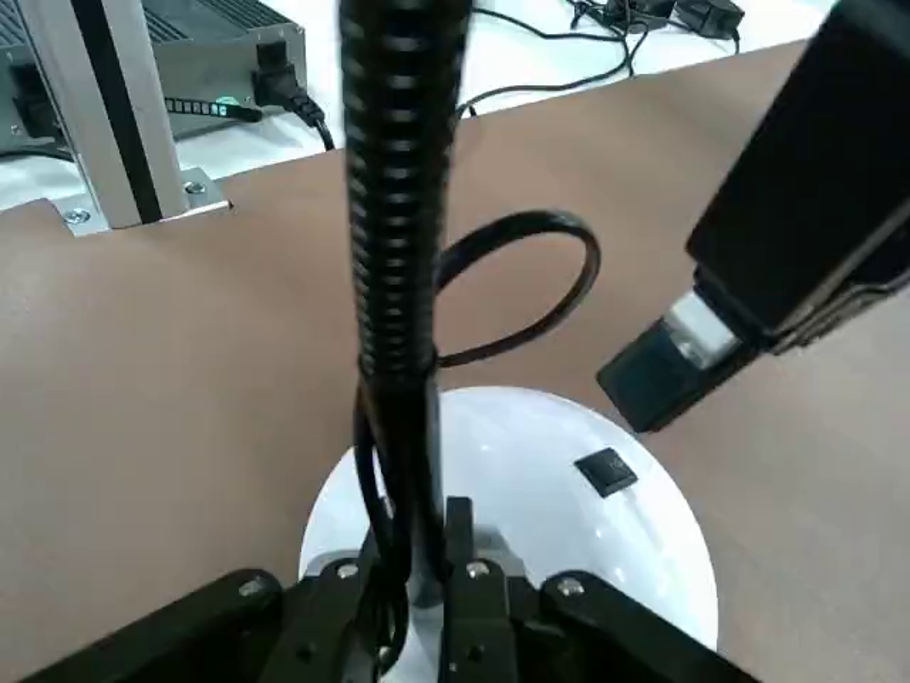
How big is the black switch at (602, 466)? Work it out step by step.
Actual size ≈ 1.6 cm
Edge pixels: (592, 454), (620, 488)
Size in the image = √((620 - 592)² + (488 - 454)²) = 44 px
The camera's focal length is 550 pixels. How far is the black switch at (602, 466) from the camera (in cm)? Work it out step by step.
Depth = focal length · actual size / size in the image = 550 · 1.6 / 44 = 20.0 cm
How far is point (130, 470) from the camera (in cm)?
19.7
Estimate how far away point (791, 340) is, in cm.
12.4
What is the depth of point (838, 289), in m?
0.109
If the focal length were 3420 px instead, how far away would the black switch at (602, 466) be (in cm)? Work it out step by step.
Depth = focal length · actual size / size in the image = 3420 · 1.6 / 44 = 124.4 cm
